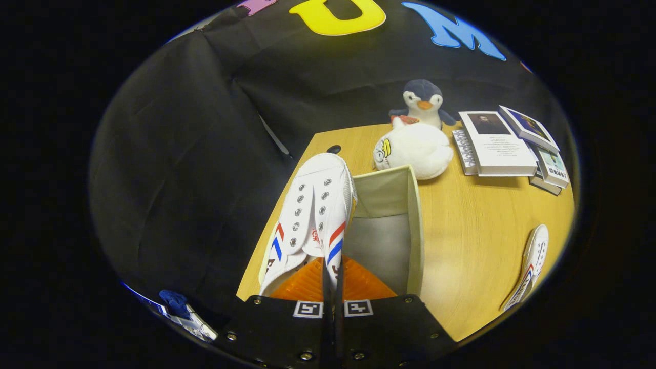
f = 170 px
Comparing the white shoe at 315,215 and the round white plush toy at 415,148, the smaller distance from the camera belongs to the white shoe.
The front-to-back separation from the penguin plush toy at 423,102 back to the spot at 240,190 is 47.1 centimetres.
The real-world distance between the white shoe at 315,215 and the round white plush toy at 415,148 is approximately 28.6 centimetres.
